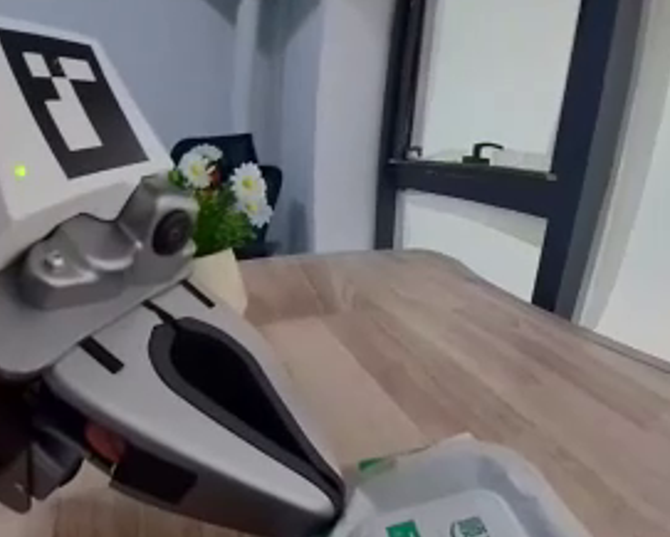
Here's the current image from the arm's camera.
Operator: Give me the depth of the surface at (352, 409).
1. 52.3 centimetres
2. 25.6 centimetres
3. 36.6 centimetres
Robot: 2
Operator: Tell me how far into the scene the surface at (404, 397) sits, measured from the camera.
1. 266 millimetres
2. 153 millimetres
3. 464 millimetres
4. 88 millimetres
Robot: 1
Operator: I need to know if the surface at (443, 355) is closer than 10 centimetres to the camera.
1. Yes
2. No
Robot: 2
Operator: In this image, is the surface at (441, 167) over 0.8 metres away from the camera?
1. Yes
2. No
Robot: 1
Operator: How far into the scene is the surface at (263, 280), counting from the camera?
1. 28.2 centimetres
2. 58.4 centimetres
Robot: 2
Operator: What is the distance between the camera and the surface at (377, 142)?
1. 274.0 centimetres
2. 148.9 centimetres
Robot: 2
